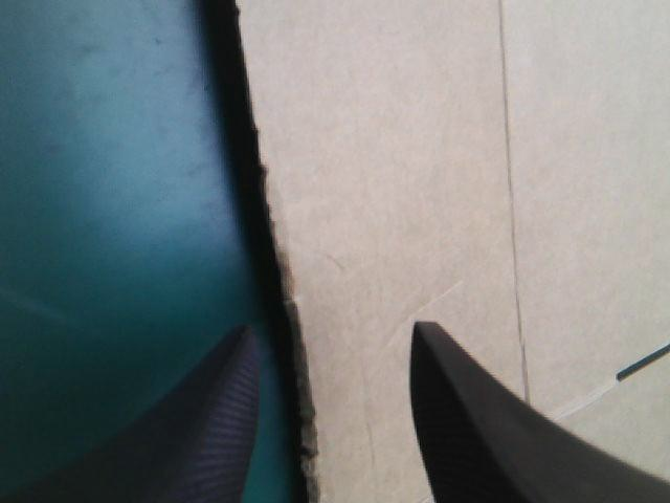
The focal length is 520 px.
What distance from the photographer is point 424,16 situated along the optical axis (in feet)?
0.558

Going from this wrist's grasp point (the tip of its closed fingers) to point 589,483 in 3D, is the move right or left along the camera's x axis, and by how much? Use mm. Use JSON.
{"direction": "right", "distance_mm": 29}

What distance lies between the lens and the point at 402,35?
6.56 inches

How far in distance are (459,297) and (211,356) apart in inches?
4.72

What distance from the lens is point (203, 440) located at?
0.242 ft

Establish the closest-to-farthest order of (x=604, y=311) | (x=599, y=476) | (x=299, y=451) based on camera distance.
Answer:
(x=599, y=476) < (x=299, y=451) < (x=604, y=311)

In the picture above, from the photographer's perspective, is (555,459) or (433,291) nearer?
(555,459)

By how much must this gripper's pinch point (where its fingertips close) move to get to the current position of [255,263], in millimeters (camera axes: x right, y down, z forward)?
(-24, -20, 31)

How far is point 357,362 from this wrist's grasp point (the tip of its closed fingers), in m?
0.057

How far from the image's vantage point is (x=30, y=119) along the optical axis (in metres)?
0.120

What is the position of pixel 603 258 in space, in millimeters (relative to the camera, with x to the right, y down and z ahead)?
(125, 15, 240)

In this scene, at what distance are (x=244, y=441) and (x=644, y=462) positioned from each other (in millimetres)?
278

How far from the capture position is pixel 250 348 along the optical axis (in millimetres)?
106

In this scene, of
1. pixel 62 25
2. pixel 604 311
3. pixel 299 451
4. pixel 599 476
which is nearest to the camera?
pixel 599 476

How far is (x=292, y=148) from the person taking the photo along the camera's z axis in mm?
151

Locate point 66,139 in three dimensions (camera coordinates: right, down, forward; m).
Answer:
(-0.063, -0.020, 0.124)

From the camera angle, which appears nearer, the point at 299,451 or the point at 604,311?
the point at 299,451

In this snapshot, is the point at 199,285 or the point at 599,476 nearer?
the point at 599,476

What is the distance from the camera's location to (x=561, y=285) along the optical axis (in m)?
0.227

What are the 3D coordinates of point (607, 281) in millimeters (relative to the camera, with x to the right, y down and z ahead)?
(130, 26, 245)

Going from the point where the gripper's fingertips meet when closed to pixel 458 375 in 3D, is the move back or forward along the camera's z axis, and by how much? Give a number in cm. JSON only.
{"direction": "back", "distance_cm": 2.9}

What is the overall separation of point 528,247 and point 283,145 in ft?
0.386

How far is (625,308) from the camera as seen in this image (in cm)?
25.5

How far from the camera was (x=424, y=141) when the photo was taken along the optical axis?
17.7 centimetres

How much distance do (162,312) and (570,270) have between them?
174 millimetres

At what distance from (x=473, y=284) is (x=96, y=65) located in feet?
0.480

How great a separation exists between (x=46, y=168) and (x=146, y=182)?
22 millimetres
